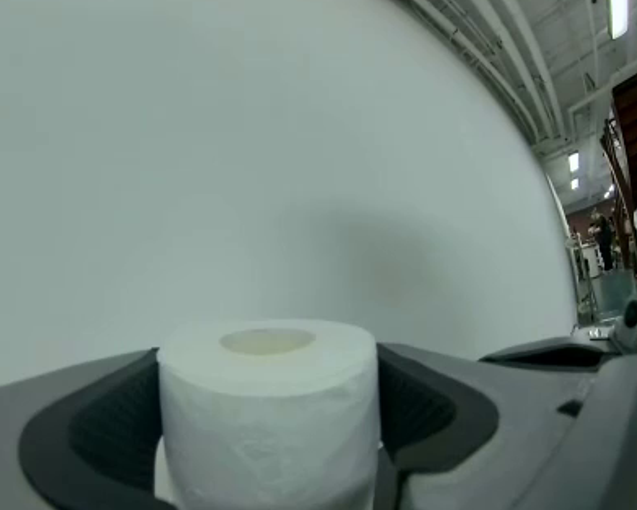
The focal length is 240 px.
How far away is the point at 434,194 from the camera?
366 mm

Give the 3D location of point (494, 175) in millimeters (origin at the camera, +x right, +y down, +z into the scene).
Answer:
(469, -196, 579)

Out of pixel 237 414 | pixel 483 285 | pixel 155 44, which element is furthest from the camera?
pixel 483 285

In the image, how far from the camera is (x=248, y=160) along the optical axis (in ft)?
0.639

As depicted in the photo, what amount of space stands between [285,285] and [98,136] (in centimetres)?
18.9

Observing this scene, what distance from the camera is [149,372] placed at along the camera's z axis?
0.068m

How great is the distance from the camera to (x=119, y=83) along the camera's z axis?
13.6cm

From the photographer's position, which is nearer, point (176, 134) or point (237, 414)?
point (237, 414)

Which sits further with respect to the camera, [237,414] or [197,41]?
[197,41]

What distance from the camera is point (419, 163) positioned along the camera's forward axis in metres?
0.363

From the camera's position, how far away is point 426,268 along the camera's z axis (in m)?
0.310

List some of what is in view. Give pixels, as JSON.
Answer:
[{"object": "roll", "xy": [267, 457]}]

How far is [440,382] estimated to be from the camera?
66mm

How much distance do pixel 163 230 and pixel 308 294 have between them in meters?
0.123

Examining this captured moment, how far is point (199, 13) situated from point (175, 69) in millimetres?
125

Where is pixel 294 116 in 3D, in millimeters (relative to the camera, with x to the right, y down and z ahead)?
(-22, -148, 237)

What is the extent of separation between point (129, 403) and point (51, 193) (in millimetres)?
154

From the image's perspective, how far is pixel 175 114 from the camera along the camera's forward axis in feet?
0.532
